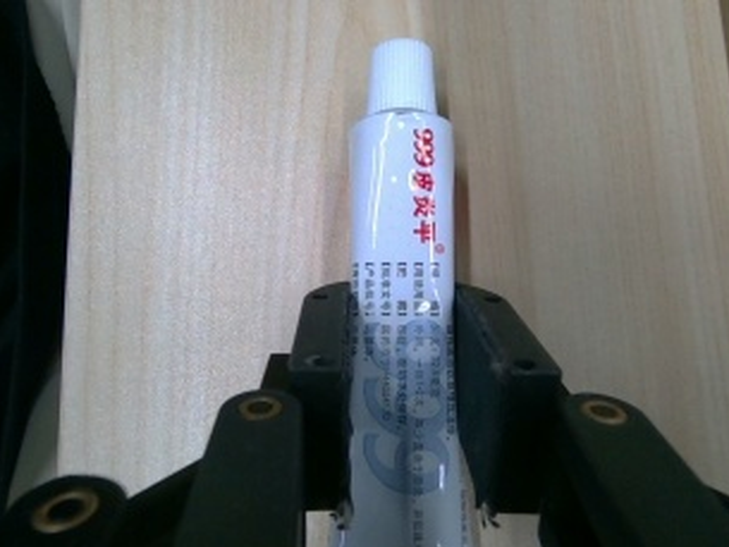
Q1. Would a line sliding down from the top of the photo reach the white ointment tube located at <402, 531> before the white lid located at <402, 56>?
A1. no

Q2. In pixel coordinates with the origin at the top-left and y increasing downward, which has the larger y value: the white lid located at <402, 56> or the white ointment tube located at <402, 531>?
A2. the white ointment tube

